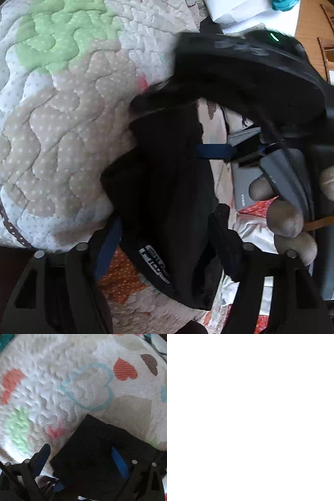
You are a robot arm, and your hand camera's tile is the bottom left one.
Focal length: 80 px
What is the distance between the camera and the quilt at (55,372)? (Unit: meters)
0.106 meters
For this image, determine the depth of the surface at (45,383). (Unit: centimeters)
10.6 centimeters
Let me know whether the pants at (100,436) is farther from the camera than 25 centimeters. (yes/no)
no
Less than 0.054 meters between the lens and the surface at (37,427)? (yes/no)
no
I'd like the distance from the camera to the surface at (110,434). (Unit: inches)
4.2 inches
